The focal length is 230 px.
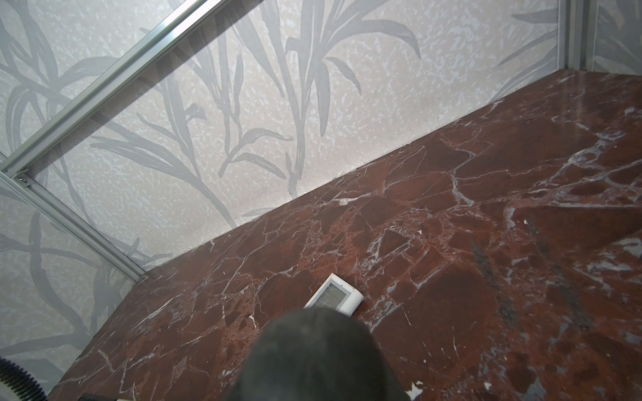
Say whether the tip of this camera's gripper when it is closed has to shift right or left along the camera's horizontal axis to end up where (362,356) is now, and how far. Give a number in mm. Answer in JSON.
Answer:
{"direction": "right", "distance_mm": 17}

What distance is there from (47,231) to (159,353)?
530 millimetres

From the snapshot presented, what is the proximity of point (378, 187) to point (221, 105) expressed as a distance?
377 mm

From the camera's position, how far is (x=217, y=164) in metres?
0.57

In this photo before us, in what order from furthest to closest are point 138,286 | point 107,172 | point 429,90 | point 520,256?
point 138,286 > point 107,172 > point 429,90 > point 520,256

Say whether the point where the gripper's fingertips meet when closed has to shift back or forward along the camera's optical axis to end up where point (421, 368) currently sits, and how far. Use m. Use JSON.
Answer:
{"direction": "forward", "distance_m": 0.095}

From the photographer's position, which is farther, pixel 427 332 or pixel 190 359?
pixel 190 359

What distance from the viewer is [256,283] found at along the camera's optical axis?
38.6cm

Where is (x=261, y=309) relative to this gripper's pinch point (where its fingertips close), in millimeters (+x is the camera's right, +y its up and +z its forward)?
(-74, -98, 239)

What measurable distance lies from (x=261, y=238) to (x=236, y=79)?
0.32 m

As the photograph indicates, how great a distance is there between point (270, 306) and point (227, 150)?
370 millimetres

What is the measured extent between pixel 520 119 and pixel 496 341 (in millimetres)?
344

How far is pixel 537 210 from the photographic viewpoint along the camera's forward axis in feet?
0.79

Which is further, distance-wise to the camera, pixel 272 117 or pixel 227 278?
pixel 272 117

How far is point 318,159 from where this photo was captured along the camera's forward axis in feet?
1.82

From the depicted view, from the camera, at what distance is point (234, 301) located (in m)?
0.38

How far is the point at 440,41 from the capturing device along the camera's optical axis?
0.43 m

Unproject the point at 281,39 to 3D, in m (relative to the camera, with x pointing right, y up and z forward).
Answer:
(-0.060, 0.297, 0.439)

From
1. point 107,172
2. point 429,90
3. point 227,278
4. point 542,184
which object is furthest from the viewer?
point 107,172

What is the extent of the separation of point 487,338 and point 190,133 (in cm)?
61.0

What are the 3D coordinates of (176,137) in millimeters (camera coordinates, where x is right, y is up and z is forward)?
(-324, 144, 538)

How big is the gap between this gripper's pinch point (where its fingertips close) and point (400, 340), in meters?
0.16

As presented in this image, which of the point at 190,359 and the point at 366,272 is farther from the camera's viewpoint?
the point at 190,359

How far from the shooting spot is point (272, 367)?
0.208 ft

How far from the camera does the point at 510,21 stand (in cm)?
41.2

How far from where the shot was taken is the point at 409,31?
42.6 cm

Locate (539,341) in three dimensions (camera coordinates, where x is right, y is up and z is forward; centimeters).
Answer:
(16.9, -9.7, 16.7)
